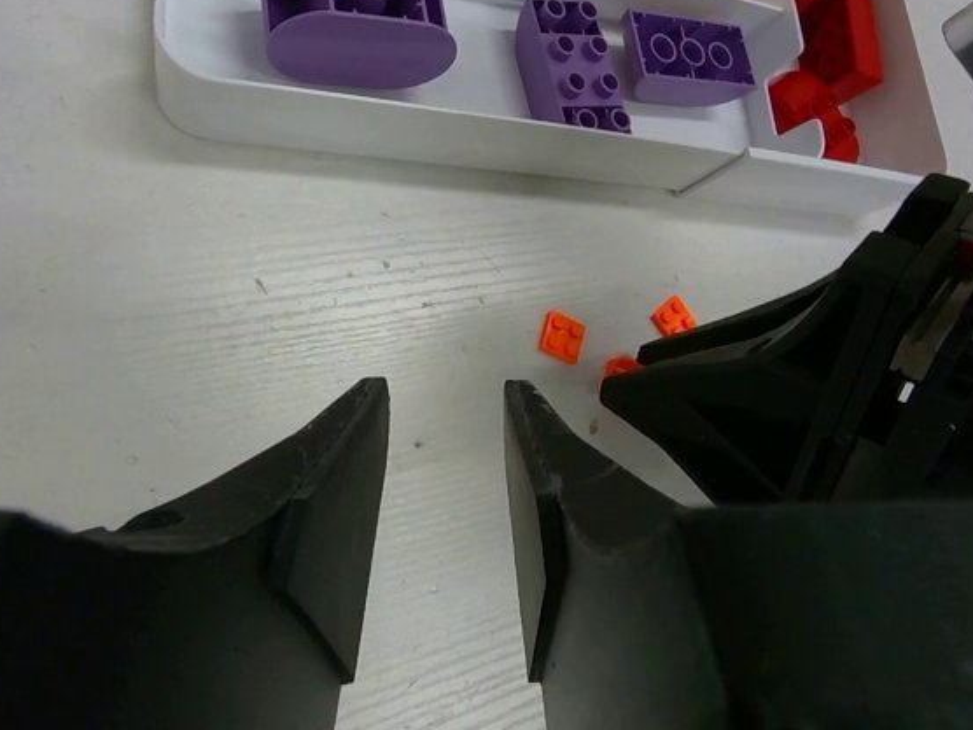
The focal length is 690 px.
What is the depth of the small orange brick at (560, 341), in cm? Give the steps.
Real size ≈ 1.7 cm
Opposite edges: (555, 358), (569, 317)
Apparent size = √((569 - 555)² + (358 - 317)²) = 43 px
Depth = focal length × real size / apparent size = 690 × 1.7 / 43 = 27.3 cm
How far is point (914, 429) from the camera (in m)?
0.154
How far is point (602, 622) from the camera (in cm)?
5.6
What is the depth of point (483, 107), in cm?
26.9
